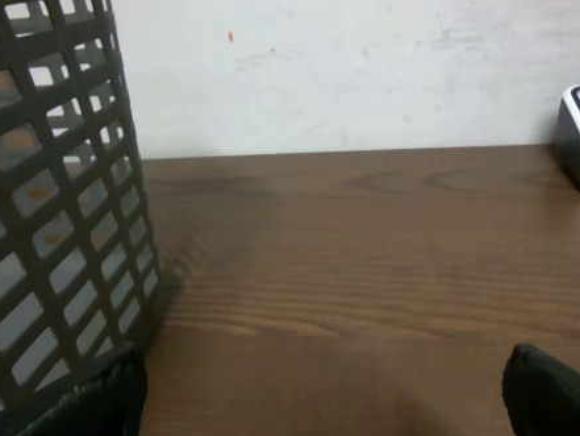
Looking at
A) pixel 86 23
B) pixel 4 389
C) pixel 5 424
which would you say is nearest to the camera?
pixel 5 424

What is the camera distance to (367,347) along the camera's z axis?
0.305m

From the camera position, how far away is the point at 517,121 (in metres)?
0.547

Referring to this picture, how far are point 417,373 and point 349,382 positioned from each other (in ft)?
0.152

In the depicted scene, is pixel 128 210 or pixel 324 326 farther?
pixel 324 326

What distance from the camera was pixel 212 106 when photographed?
61.5 cm

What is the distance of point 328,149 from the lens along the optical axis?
0.621 meters

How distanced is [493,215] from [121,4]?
526 millimetres

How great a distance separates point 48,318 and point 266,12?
1.490 ft

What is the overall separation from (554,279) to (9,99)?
38.3cm

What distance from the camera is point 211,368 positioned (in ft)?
1.014

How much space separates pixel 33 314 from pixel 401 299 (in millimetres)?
250

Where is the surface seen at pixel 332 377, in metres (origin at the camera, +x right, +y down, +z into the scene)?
(0.029, 0.108, 0.288)

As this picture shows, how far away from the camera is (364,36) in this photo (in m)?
0.528

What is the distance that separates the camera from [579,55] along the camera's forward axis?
491mm

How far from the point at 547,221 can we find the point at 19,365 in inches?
17.06

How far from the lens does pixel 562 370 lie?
7.3cm

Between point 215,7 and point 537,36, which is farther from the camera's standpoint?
point 215,7

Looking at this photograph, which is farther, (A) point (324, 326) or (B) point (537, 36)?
(B) point (537, 36)

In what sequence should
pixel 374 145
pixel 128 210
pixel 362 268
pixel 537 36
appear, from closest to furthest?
pixel 128 210, pixel 362 268, pixel 537 36, pixel 374 145

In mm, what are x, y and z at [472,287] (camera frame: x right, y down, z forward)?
(150, 57, 340)

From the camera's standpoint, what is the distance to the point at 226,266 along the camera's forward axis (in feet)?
1.333

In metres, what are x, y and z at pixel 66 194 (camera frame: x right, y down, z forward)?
(-0.110, -0.012, 0.219)
